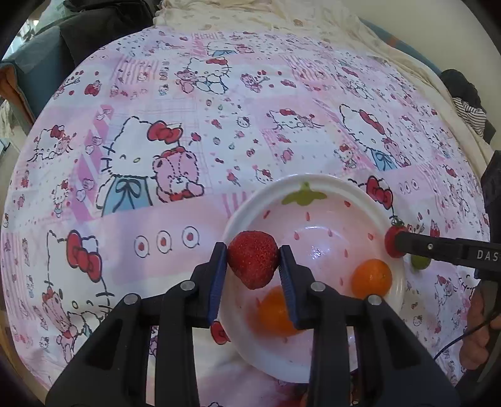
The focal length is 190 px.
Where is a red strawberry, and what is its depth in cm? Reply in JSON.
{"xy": [253, 264], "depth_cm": 10.3}
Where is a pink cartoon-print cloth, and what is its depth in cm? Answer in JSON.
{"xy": [187, 156], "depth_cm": 17.7}
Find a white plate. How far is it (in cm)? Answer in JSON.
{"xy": [301, 187], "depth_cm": 18.5}
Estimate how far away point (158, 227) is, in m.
0.146
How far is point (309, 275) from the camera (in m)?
0.086
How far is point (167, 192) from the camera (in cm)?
15.4
